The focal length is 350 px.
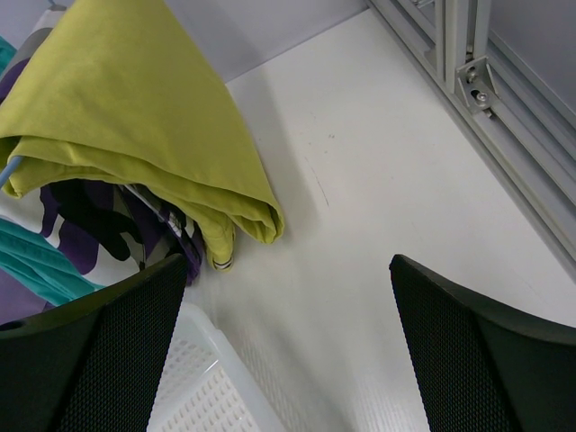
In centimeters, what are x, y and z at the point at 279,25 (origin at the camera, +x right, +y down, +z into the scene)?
(-2.2, -33.5, 60.7)

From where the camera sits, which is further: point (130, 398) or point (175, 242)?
point (175, 242)

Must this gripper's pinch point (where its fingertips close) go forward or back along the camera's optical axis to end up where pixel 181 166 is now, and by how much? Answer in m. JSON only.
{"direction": "forward", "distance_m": 0.117}

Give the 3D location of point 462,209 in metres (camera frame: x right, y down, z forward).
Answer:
(0.191, -0.010, 0.392)

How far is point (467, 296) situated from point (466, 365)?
2.0 centimetres

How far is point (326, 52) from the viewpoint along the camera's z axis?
0.58 metres

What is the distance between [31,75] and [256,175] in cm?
19.4

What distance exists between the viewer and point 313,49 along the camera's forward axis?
60.0 cm

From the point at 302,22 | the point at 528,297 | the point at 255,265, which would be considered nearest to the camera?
the point at 528,297

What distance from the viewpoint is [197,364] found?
1.327 ft

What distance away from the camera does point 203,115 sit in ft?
1.07

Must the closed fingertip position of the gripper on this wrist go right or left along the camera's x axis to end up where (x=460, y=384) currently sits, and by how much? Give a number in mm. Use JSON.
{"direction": "right", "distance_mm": 44}

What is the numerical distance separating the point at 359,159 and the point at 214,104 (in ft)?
0.68

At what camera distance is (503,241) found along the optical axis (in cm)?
36.3

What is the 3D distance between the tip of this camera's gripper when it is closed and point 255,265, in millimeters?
320

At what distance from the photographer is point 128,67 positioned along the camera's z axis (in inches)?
10.31

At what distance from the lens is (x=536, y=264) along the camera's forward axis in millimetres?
343

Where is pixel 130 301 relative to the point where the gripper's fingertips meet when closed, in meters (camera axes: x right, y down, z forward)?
(-0.045, 0.007, -0.050)

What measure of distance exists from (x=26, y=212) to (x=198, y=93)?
17.8 centimetres

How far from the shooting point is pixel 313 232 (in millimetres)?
451

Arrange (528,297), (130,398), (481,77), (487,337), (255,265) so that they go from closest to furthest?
(487,337) → (130,398) → (528,297) → (481,77) → (255,265)

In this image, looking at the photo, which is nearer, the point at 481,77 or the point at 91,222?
the point at 91,222

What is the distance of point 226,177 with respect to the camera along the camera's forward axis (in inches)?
12.22

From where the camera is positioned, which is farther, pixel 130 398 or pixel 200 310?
pixel 200 310

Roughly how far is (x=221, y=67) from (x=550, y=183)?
0.55m

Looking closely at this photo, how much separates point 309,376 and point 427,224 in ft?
0.70

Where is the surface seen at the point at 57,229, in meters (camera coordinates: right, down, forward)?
(-0.168, 0.008, 0.249)
